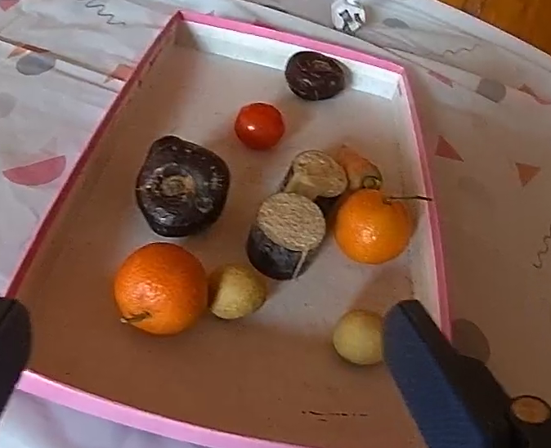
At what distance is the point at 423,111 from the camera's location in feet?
1.292

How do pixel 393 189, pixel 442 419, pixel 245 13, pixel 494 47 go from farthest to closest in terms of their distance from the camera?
pixel 494 47, pixel 245 13, pixel 393 189, pixel 442 419

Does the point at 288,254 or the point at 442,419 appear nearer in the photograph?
the point at 442,419

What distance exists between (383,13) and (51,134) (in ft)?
1.272

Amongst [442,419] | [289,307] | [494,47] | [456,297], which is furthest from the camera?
[494,47]

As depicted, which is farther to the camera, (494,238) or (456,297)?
(494,238)

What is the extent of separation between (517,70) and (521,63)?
0.55 inches

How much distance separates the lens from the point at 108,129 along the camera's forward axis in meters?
0.264

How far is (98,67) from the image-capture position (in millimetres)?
336

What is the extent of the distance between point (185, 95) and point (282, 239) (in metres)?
0.149

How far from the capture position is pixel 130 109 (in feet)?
0.958

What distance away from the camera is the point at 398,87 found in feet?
1.207

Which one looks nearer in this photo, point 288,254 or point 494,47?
point 288,254

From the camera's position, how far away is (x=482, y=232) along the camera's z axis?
1.041ft

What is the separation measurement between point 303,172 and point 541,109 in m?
0.301

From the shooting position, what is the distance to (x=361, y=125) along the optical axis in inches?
13.82

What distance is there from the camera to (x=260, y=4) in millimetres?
457

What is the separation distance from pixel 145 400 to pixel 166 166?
0.366 feet

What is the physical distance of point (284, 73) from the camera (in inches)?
14.72

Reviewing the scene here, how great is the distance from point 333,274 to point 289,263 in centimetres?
3.2

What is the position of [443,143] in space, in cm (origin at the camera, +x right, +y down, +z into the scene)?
(13.2, -5.9, 37.3)

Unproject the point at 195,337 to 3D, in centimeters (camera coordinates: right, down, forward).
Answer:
(-3.4, 5.1, 21.7)

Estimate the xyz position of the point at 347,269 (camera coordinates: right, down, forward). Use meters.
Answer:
(0.038, 0.024, 0.263)
